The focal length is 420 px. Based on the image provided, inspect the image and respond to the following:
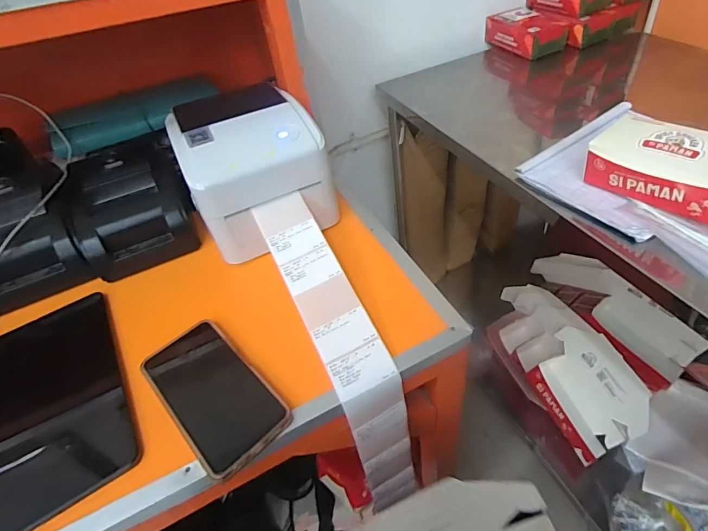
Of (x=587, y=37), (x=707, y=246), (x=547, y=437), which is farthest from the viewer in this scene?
(x=547, y=437)

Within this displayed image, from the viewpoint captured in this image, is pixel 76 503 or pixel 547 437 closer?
pixel 76 503

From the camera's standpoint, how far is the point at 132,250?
0.574 meters

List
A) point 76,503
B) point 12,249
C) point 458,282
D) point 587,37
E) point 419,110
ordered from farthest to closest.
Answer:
point 458,282 → point 587,37 → point 419,110 → point 12,249 → point 76,503

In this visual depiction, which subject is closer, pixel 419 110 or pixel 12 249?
pixel 12 249

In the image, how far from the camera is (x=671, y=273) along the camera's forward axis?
54.2 centimetres

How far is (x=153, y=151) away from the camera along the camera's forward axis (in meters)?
0.628

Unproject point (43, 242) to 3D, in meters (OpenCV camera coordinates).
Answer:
(-0.383, -0.031, 0.560)

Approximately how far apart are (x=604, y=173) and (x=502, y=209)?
832 millimetres

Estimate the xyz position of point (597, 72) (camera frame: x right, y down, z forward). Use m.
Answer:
(0.658, -0.520, 1.040)

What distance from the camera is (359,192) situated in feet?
3.777

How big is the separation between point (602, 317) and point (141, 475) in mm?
1181

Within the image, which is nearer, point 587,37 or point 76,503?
point 76,503

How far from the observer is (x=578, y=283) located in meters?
1.231

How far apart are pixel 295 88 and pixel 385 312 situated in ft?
1.192

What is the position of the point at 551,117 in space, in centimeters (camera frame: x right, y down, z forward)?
(54.4, -40.6, 108.0)

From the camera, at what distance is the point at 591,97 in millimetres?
1132

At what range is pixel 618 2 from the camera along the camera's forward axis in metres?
0.928

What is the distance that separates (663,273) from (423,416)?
0.384m

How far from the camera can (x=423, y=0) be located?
3.078 ft

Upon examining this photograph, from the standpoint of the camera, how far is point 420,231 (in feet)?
4.114

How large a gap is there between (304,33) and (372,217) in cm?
51.2

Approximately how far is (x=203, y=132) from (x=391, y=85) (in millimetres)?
553
